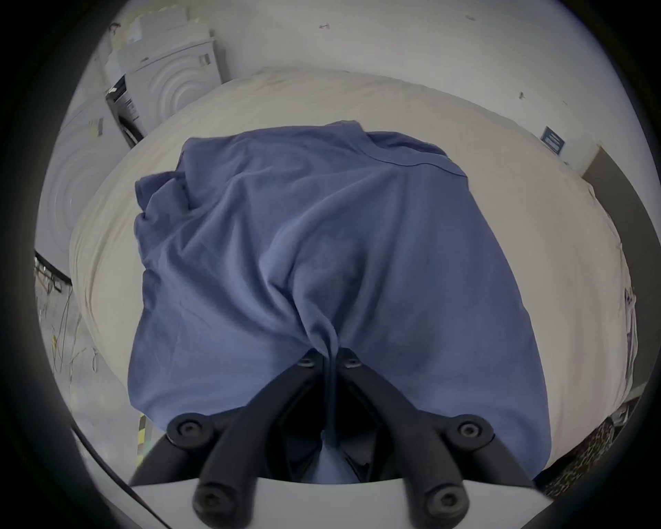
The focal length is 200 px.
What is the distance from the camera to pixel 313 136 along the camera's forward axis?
0.20m

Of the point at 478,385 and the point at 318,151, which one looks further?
the point at 318,151

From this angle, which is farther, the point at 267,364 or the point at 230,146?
the point at 230,146

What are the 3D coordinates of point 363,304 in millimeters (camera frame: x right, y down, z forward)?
(23, 28, 135)

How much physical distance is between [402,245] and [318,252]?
0.07 meters

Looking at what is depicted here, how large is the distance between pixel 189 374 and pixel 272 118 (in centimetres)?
38.7

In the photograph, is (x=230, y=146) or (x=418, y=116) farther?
(x=418, y=116)

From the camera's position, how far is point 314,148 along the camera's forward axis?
193mm

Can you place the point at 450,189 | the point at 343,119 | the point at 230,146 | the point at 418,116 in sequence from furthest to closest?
the point at 418,116
the point at 343,119
the point at 230,146
the point at 450,189

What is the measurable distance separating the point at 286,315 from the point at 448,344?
0.403 ft

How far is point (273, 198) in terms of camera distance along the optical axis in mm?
163

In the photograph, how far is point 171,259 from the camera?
14.1 centimetres

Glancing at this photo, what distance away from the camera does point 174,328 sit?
0.14 metres

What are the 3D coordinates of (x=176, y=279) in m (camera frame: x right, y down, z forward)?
(-0.137, 0.013, 0.137)

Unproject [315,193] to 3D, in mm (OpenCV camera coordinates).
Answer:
(-14, -63, 163)

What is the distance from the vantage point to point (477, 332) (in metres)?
0.13

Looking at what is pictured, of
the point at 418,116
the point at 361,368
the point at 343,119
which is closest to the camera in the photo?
the point at 361,368

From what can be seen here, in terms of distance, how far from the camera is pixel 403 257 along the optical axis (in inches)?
5.78

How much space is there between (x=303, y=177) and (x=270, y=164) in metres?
0.04

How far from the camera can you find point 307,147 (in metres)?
0.19

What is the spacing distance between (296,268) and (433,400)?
0.15 m

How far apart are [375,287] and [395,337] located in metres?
0.04

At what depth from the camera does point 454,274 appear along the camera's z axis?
144mm
